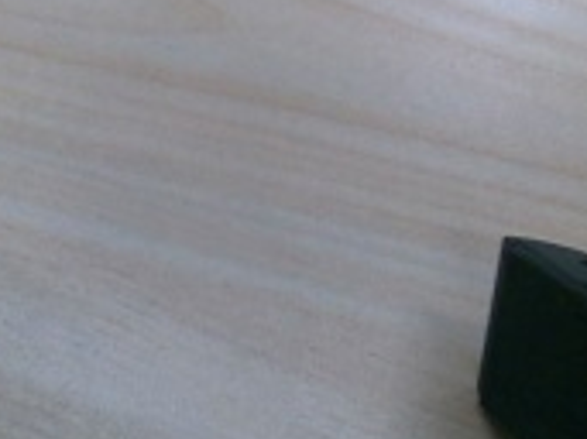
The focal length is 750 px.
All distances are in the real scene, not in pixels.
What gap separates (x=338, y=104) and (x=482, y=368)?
2.01 inches

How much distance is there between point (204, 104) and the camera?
0.434ft

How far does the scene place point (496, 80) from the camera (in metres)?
0.147

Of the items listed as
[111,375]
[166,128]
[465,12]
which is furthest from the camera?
[465,12]

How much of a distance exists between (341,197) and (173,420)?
0.153ft

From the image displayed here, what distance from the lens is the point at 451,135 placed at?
0.139 meters

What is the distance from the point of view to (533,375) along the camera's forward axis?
0.090 meters

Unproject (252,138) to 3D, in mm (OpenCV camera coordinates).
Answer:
(-8, -14, 131)

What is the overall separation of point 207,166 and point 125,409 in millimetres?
44

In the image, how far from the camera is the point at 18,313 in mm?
107

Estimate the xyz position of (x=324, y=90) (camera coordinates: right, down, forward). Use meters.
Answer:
(0.005, -0.023, 0.139)

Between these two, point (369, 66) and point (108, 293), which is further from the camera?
point (369, 66)

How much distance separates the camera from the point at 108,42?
0.443 ft

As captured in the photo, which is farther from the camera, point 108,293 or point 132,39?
point 132,39

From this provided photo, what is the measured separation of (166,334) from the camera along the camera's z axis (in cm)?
11.0

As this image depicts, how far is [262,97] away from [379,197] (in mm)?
27

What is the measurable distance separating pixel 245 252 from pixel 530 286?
0.045 m

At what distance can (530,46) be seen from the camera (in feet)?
0.500

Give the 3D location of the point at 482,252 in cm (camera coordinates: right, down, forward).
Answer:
(2.9, 0.5, 12.8)

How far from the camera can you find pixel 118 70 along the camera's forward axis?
133 millimetres

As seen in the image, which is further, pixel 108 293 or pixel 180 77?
pixel 180 77

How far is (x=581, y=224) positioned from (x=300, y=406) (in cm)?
5.7

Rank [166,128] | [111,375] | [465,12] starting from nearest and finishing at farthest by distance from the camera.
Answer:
1. [111,375]
2. [166,128]
3. [465,12]
